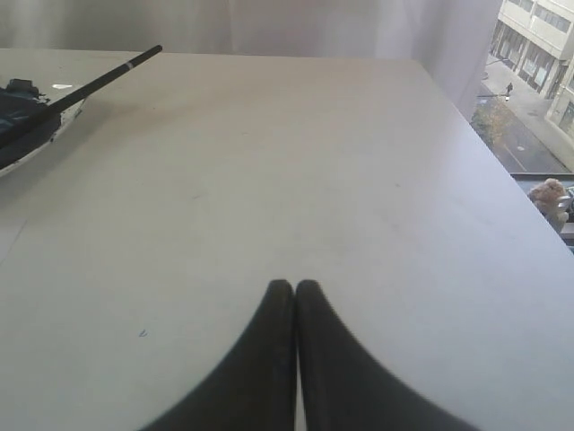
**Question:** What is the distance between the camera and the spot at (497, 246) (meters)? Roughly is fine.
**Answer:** 0.36

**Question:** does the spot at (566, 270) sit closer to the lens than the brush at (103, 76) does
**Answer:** yes

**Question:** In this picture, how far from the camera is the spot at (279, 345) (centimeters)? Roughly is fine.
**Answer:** 8

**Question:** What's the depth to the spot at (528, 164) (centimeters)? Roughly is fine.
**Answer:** 214

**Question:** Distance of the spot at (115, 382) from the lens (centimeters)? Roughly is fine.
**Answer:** 26

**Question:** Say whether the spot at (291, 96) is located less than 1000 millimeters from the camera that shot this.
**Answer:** yes

